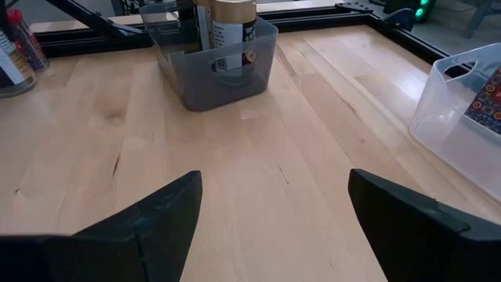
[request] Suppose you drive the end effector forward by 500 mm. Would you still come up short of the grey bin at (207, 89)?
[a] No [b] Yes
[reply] a
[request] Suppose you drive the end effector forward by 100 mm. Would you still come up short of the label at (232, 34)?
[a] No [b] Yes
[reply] b
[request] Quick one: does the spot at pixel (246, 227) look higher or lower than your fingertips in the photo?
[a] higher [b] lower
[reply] b
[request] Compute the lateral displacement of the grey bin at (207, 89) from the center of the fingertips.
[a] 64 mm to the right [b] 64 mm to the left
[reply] b
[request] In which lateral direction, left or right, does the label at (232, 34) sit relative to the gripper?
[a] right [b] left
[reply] b
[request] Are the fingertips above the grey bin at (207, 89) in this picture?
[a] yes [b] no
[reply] b
